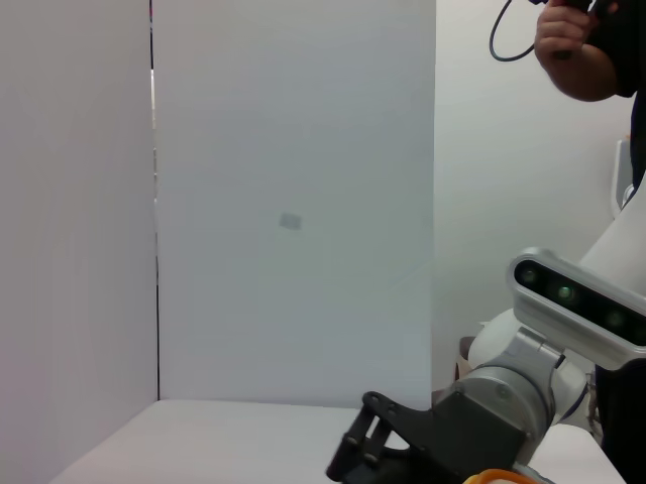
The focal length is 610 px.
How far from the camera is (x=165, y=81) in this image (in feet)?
2.875

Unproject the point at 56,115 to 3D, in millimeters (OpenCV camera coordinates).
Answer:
(-278, -139, 664)

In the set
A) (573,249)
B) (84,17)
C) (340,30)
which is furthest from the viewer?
(573,249)

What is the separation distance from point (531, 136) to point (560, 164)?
0.162 meters

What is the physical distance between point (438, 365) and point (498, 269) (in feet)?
1.581

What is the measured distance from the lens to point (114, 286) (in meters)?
0.785

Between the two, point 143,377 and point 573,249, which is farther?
point 573,249

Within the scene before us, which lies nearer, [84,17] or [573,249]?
[84,17]

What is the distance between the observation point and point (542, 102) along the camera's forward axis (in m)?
2.463

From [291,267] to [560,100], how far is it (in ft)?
6.457

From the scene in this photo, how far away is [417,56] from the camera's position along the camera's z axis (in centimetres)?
81.0

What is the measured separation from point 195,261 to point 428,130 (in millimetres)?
376

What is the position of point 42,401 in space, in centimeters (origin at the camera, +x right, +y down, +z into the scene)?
(-28.1, 16.2, 63.9)

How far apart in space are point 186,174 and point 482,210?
188.3 centimetres

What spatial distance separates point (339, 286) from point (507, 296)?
188.0 centimetres

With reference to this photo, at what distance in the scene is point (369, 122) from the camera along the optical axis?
2.716ft

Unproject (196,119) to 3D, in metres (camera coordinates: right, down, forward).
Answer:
(-0.170, -0.178, 0.873)

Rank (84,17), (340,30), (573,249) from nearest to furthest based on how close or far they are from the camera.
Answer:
(84,17) → (340,30) → (573,249)

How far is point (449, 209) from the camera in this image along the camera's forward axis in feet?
8.442

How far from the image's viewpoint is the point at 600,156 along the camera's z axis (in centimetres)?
245.1

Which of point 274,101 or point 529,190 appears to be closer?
point 274,101

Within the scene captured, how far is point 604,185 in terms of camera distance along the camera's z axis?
2.460m

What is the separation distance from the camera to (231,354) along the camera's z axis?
891 mm
